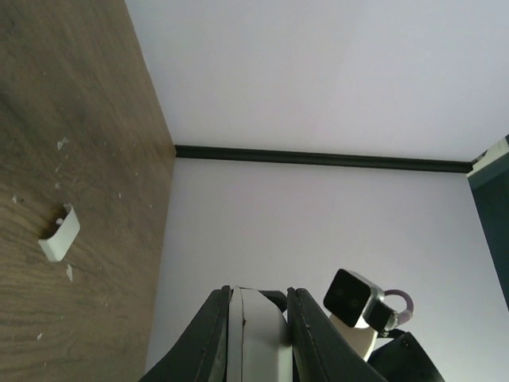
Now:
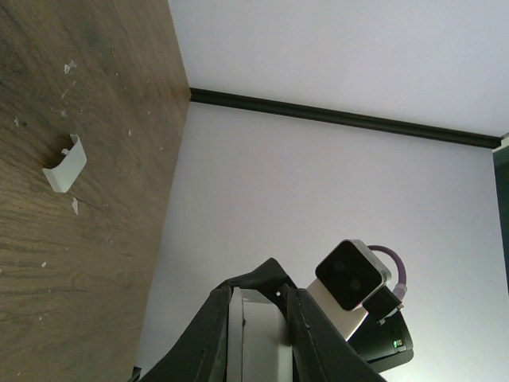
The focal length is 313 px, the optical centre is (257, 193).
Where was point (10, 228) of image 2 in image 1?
[7, 303]
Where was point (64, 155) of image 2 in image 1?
[58, 225]
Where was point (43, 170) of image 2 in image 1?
[39, 242]
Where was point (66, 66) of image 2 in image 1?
[59, 143]
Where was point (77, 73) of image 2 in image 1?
[69, 148]
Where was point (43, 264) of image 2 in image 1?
[39, 336]
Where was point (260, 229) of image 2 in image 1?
[254, 275]
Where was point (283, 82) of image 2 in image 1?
[262, 132]
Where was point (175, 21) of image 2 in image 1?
[156, 88]
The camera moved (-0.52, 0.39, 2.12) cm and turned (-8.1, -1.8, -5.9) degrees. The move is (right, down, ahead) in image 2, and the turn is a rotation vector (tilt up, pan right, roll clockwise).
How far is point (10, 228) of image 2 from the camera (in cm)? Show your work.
In image 1: (7, 303)
Lens distortion: small
Corrected for the turn = (7, 303) rotated by (8.1, 1.8, 5.9) degrees = (23, 230)
Shift in x = 23 − 10 = 13 px
Pixels from centre = 23 − 257 = -234 px
Depth = (focal length × move right − pixels from centre × move ahead) / shift = (313 × (-0.52) − (-234) × 2.12) / 13 = (-162.76 − (-496.08)) / 13 = 333.32 / 13 = 25.6 cm
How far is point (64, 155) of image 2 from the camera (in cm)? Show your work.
In image 1: (58, 225)
Lens distortion: small
Corrected for the turn = (58, 225) rotated by (8.1, 1.8, 5.9) degrees = (72, 161)
Shift in x = 72 − 64 = 8 px, too small to triangulate
Depth ≈ 31.6 cm
